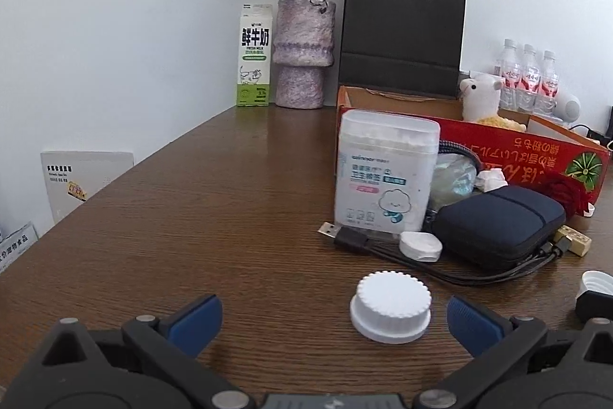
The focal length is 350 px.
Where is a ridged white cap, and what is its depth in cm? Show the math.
Location: (389, 303)
Edge pixels: (350, 307), (429, 307)
Apparent span = 429 - 350 = 79 px
True span: about 3.9 cm
Distance = focal length * true span / apparent span = 350 * 3.9 / 79 = 17.3 cm
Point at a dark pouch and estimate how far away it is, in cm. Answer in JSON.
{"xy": [494, 228], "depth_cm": 21.6}
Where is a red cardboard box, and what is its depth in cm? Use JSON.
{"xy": [539, 149], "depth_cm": 32.8}
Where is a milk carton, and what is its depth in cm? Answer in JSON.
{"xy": [255, 40], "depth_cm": 68.9}
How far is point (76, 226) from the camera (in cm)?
22.7
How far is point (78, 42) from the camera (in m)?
0.754
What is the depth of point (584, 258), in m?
0.239
